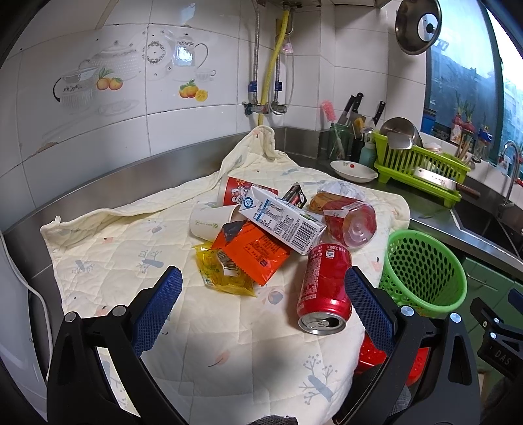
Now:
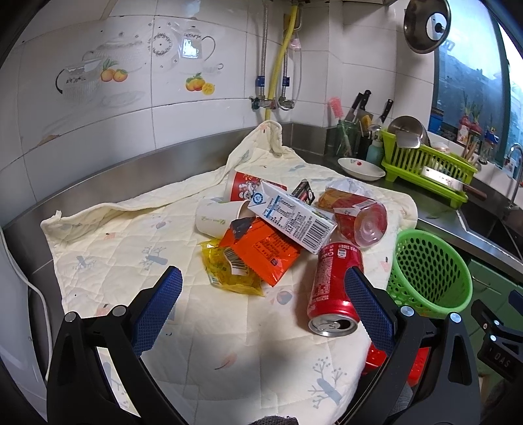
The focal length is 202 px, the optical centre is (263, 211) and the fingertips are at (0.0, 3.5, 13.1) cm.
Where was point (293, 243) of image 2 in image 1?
[282, 245]
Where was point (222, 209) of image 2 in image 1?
[215, 213]
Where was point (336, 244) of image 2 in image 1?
[325, 245]
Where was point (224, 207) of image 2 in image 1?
[217, 211]
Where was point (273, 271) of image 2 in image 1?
[263, 272]
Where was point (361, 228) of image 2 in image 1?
[350, 229]
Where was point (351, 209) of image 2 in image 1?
[340, 211]
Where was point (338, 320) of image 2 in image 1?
[327, 318]
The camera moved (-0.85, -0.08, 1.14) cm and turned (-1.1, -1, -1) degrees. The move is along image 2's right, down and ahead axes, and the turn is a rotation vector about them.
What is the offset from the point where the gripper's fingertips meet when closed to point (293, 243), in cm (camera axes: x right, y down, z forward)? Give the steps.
Match in image 1: (282, 245)
Lens distortion: small
Corrected for the turn = (282, 245) rotated by (1.1, 1, 1) degrees = (285, 241)
Parallax in x = 285 - 293 = -8 px, too small to triangulate
Estimated depth: about 25.1 cm
Right of the camera = (x - centre x) * depth / focal length = (293 - 263) * 25.1 / 202 = 3.7 cm
Down from the camera = (y - centre y) * depth / focal length = (243 - 211) * 25.1 / 202 = 4.0 cm
From the fingertips = (right, down, depth) - fingertips = (3.7, 4.0, 25.1) - (0.0, 3.5, 13.1) = (3.7, 0.5, 12.0) cm
Between the fingers? no
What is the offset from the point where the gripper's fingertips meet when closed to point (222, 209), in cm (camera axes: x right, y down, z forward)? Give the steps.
Match in image 1: (215, 213)
Lens distortion: small
Corrected for the turn = (215, 213) rotated by (1.1, 1, 1) degrees = (219, 208)
Parallax in x = 219 - 222 = -3 px, too small to triangulate
Estimated depth: about 30.9 cm
Right of the camera = (x - centre x) * depth / focal length = (222 - 263) * 30.9 / 202 = -6.3 cm
Down from the camera = (y - centre y) * depth / focal length = (209 - 211) * 30.9 / 202 = -0.3 cm
From the fingertips = (right, down, depth) - fingertips = (-6.3, -0.3, 30.9) - (0.0, 3.5, 13.1) = (-6.3, -3.8, 17.8) cm
Between the fingers? no
